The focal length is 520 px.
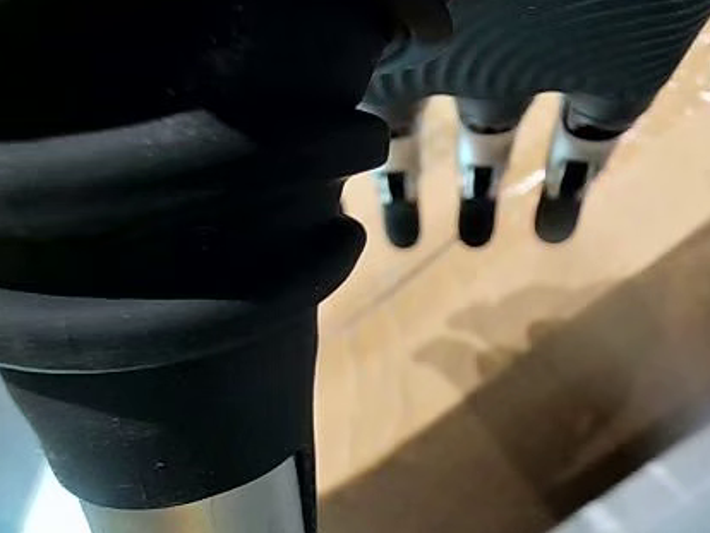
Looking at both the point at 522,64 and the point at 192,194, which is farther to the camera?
the point at 522,64

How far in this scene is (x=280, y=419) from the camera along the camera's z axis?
0.075 metres

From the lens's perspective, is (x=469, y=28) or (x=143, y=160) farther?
(x=469, y=28)

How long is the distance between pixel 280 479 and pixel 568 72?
0.285 feet

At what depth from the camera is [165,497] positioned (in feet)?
0.237

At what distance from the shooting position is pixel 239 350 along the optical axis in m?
0.066

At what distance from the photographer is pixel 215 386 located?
67mm

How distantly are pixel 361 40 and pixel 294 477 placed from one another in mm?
63

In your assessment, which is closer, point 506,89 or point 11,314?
point 11,314

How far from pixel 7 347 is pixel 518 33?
81mm

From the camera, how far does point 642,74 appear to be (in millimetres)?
97

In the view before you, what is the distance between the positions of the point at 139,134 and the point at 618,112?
4.08 inches

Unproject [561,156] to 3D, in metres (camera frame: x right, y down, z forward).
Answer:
(0.058, -0.031, 0.142)

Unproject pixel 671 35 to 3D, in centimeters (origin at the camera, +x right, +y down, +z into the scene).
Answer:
(5.4, -3.9, 8.6)

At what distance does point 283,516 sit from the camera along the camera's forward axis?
82 millimetres

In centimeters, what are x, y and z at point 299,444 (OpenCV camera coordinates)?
(-0.9, 2.8, 8.0)

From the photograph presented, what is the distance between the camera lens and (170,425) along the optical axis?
68 millimetres

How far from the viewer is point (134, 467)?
7.0 centimetres

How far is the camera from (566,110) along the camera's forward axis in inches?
4.95

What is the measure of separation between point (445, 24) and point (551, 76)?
0.128 ft
